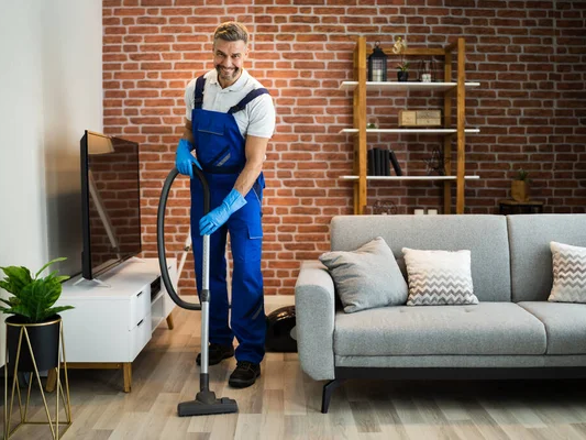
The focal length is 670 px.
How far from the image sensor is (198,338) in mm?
4139

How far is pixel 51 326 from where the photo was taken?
8.49 ft

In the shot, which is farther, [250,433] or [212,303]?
[212,303]

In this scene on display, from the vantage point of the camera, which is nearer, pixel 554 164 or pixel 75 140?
pixel 75 140

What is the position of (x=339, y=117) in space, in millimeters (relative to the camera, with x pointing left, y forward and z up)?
(-349, 5040, 776)

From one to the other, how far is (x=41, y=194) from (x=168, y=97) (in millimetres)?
1865

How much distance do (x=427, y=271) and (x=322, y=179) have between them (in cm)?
196

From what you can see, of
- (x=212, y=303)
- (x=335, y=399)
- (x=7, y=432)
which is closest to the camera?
(x=7, y=432)

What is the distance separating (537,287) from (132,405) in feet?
6.73

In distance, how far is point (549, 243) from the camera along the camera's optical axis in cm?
343

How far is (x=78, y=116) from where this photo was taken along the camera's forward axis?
417 centimetres

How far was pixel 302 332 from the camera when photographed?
283 cm

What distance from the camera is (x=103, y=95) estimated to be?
16.3 feet

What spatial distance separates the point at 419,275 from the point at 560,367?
75 centimetres

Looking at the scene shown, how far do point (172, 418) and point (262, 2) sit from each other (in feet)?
10.8

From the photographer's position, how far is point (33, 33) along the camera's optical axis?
3.27 m

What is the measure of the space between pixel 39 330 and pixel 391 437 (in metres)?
1.41

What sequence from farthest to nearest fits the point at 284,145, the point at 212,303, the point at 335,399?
1. the point at 284,145
2. the point at 212,303
3. the point at 335,399

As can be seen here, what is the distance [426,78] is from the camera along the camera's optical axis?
15.7 ft

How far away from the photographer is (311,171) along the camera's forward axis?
506cm

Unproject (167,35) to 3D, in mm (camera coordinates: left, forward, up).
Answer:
(932, 4959, 1369)

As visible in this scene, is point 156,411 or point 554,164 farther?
point 554,164

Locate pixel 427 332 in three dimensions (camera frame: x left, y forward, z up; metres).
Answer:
(-0.57, 2.82, -0.48)
